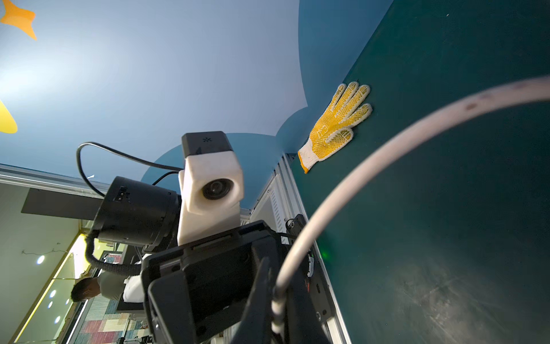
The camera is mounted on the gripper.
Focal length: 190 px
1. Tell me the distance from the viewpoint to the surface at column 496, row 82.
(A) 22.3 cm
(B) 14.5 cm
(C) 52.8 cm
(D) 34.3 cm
(A) 22.3 cm
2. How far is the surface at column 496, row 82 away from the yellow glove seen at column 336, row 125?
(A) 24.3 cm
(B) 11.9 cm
(A) 24.3 cm
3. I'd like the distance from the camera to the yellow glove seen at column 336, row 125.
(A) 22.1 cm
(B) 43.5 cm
(B) 43.5 cm
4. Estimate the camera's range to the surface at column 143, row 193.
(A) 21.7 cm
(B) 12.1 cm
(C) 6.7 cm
(A) 21.7 cm
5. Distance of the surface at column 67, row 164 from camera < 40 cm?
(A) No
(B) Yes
(A) No
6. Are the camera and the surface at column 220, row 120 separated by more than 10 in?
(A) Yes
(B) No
(A) Yes
